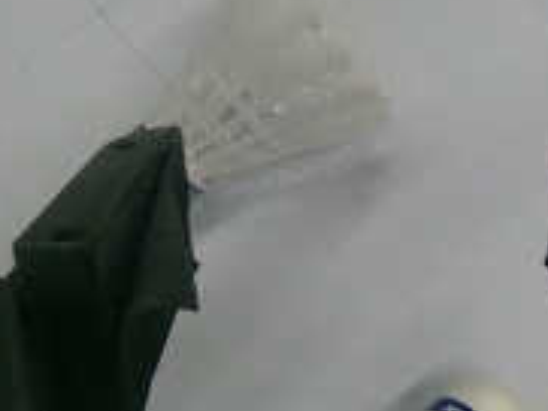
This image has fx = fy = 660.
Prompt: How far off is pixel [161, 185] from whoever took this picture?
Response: I'd estimate 9.8 cm.

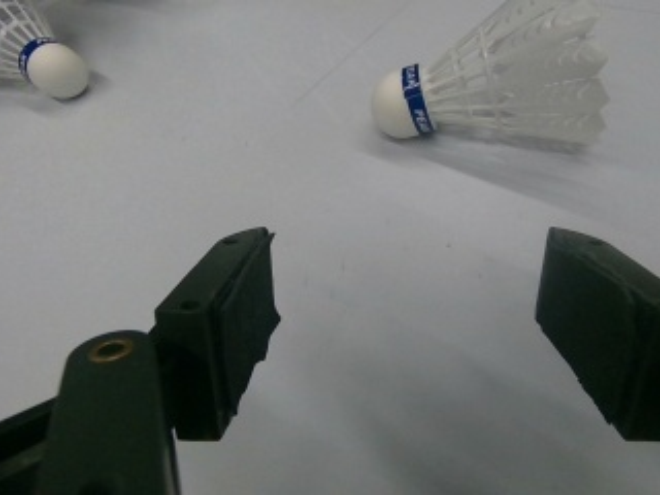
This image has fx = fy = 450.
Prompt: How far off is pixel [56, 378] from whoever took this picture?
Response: I'd estimate 14.4 cm.

